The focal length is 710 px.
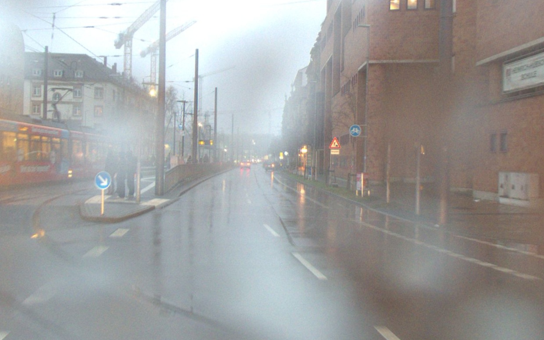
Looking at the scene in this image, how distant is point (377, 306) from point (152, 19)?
450 inches

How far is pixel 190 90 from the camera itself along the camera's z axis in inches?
703

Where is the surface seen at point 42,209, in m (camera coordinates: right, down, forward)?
(-5.53, 0.92, 16.86)

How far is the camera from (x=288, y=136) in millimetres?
49677

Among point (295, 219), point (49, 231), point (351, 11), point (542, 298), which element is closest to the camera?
point (542, 298)

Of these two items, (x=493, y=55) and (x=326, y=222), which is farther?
(x=326, y=222)

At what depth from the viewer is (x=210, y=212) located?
17.9m

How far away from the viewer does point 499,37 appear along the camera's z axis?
33877 millimetres

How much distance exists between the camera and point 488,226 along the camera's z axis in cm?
2117

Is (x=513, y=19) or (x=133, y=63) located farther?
(x=513, y=19)

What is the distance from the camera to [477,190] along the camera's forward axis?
3631 cm

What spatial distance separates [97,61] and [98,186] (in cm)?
295

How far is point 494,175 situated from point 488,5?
26.4ft

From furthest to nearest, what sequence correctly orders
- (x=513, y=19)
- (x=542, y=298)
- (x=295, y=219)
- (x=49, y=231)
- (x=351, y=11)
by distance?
(x=351, y=11), (x=295, y=219), (x=513, y=19), (x=49, y=231), (x=542, y=298)

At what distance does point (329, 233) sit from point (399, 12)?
15.7 metres

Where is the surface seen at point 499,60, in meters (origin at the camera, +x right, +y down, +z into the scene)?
(10.76, -4.95, 33.96)

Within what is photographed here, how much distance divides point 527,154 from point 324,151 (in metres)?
20.2

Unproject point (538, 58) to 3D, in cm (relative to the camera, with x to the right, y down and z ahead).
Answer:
(1117, -448, 3017)

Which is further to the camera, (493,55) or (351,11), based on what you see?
(351,11)

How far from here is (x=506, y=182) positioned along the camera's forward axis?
104ft

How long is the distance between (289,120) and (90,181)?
32971 mm

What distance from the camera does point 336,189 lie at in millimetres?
47827

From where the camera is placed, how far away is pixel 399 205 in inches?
1218
